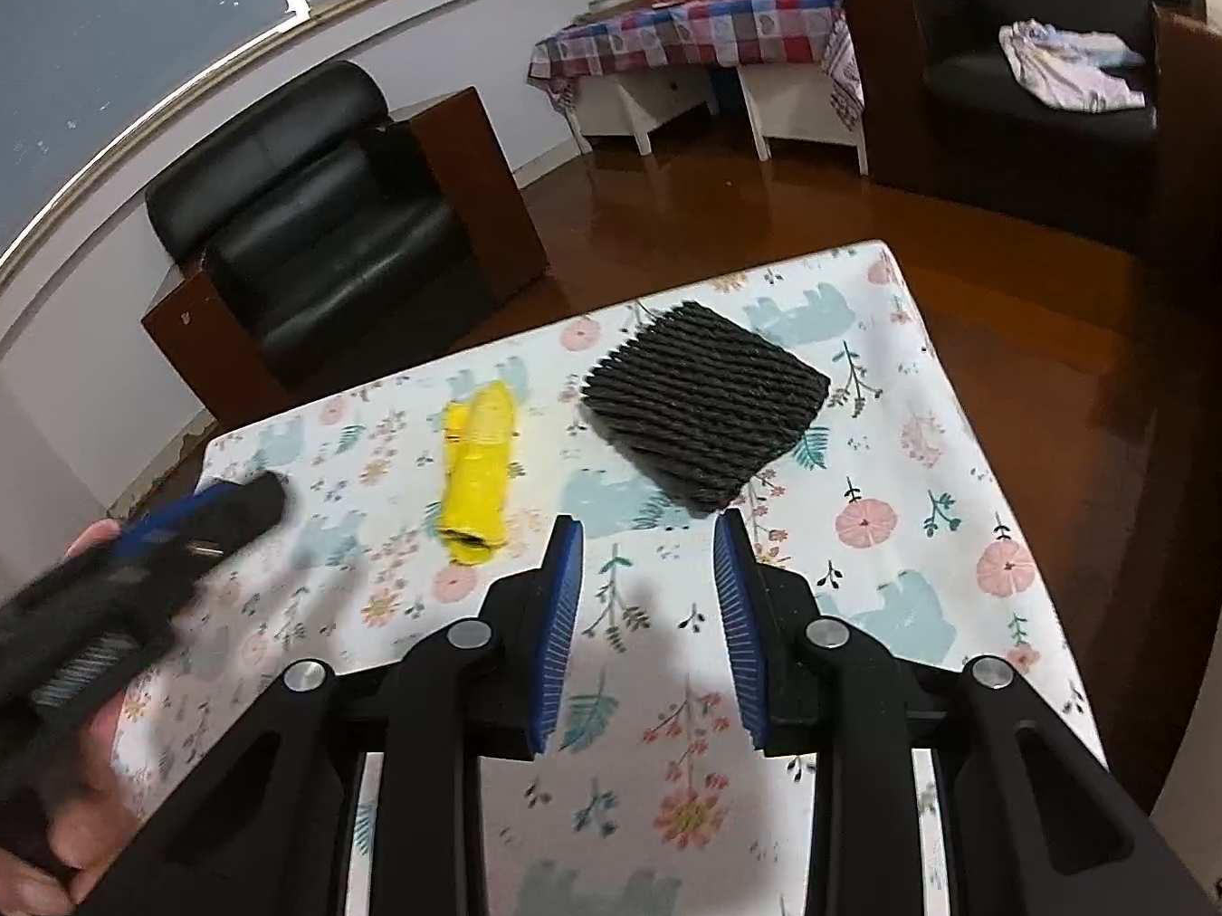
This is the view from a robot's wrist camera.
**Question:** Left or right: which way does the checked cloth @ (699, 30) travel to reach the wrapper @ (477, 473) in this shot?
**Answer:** Left.

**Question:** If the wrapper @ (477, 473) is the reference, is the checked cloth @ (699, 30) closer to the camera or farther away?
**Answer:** Farther.

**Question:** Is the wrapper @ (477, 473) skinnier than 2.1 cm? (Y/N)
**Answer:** N.

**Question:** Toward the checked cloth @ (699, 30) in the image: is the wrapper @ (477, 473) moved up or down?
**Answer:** Up.

